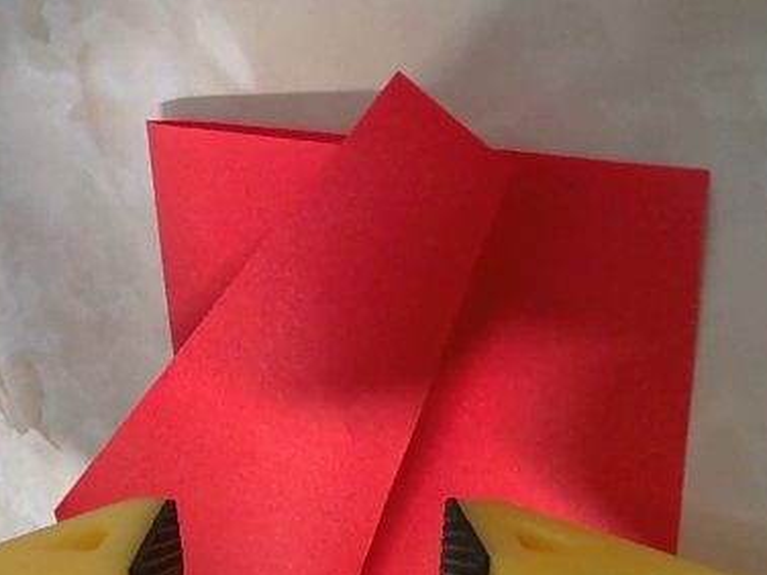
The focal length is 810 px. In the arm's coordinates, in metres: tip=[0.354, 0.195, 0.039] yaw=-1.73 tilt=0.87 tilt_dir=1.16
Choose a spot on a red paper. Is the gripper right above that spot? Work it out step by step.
Red paper: pixel (555, 410)
Going straight down, the gripper lands at: (456, 458)
Error right in the image: about 0.014 m
Error up in the image: about 0.012 m
Image right, in the arm's axes = (cos(yaw), sin(yaw)) = (cos(-1.73), sin(-1.73)) = (-0.159, -0.987)
Image up, in the arm's axes = (-sin(yaw), cos(yaw)) = (0.987, -0.159)
Move = error right * image right + error up * image up = 0.014 * (-0.159, -0.987) + 0.012 * (0.987, -0.159) = (0.010, -0.016) m
New position = tip + move = (0.354, 0.195) + (0.010, -0.016) = (0.364, 0.179) m
Distance to move = sqrt(0.010^2 + (-0.016)^2) = 0.019 m
Lined up (within 0.02 m)? 0.019 < 0.02, so yes
